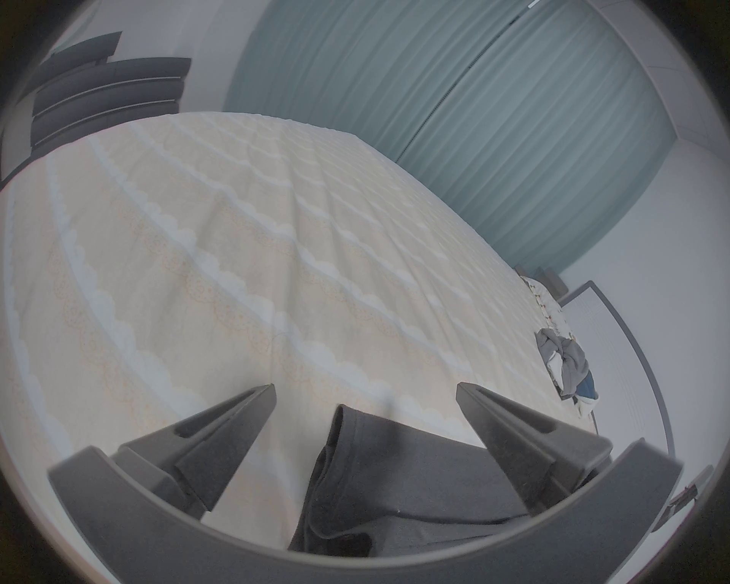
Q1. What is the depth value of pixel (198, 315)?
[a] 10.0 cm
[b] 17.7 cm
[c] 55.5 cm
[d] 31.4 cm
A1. [a]

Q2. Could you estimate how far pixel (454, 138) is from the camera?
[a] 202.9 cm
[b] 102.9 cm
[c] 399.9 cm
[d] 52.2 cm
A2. [b]

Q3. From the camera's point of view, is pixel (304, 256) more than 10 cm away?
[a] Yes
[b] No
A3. [a]

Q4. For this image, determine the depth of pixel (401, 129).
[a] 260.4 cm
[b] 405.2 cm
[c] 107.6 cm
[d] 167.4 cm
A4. [c]

